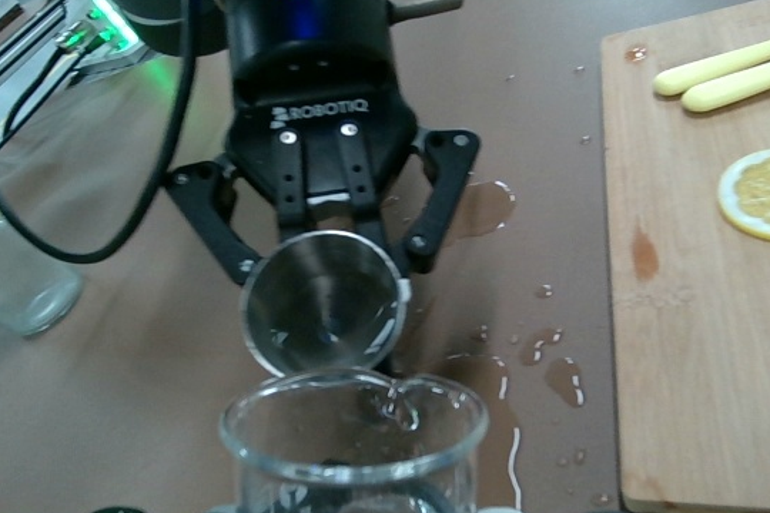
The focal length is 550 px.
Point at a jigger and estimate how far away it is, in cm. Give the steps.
Location: (327, 314)
Opposite edges: (240, 308), (407, 294)
Apparent span = √((407 - 240)² + (308 - 294)²) = 168 px
Physical span ≈ 5.6 cm
Depth = focal length · physical span / apparent span = 550 · 5.6 / 168 = 18.3 cm
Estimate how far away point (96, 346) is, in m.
0.424
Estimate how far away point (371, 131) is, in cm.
22.9
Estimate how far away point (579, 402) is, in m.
0.255
